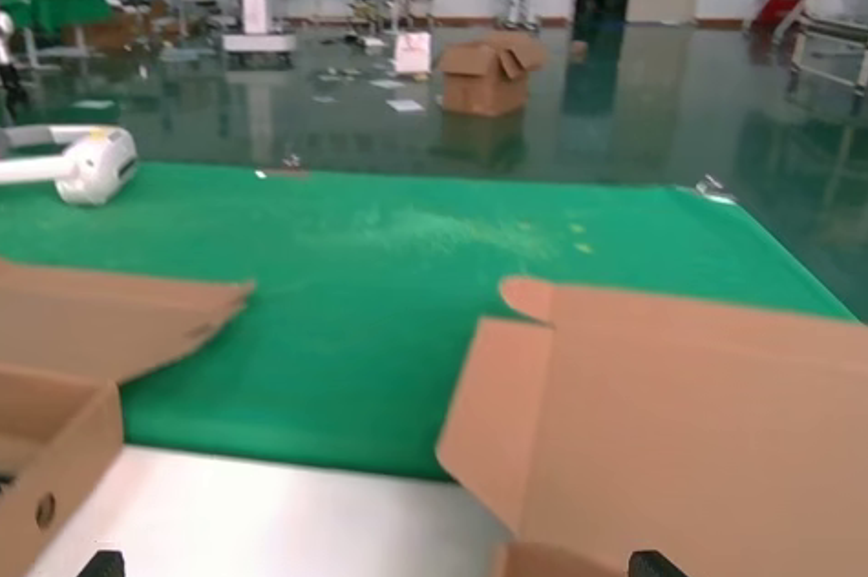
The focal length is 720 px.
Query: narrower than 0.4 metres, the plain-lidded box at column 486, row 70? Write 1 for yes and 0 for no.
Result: 0
